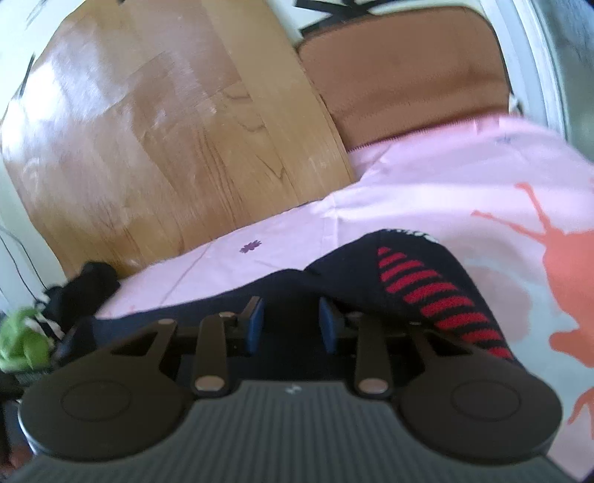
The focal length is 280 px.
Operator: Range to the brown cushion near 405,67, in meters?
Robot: The distance between the lens and the brown cushion near 405,67 is 0.298 meters.
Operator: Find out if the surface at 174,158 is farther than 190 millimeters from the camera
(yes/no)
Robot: Yes.
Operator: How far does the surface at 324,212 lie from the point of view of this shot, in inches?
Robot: The surface at 324,212 has a depth from the camera of 13.8 inches.
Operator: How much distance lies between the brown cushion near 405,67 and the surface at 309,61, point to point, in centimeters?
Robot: A string stretched from the brown cushion near 405,67 to the surface at 309,61 would measure 13.0 centimeters.
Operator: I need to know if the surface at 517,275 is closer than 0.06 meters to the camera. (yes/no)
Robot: No.
